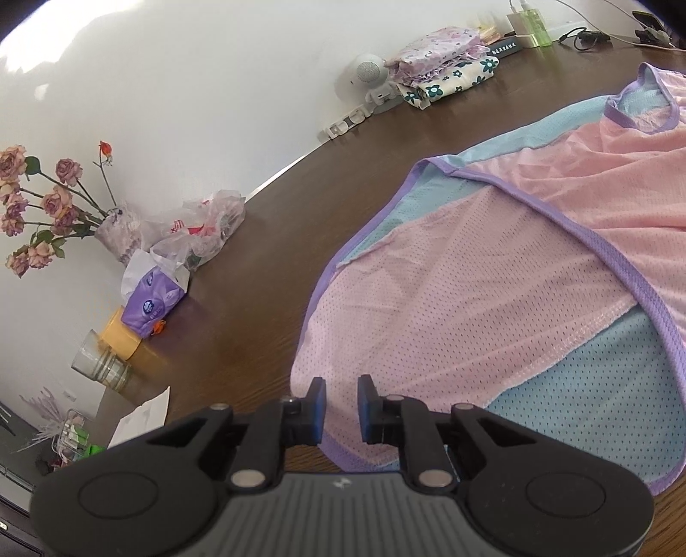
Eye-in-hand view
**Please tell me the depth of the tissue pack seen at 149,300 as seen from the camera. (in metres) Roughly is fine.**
0.49 metres

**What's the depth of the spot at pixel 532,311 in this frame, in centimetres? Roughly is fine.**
14 centimetres

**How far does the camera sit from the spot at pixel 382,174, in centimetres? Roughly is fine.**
34 centimetres

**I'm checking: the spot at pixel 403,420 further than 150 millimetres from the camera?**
no

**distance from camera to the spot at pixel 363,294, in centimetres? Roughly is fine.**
22 centimetres

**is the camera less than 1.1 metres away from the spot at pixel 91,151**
yes

